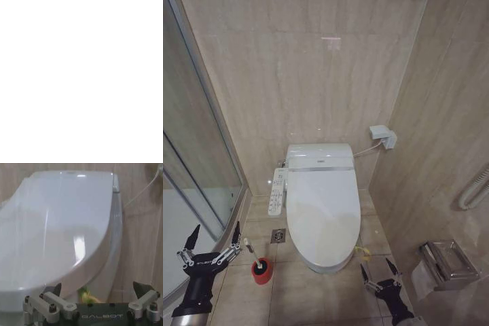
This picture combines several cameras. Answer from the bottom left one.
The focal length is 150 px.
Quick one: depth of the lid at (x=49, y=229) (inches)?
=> 16.2 in
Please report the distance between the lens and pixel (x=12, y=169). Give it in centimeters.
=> 96.1 cm
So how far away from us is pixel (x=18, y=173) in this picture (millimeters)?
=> 957 mm
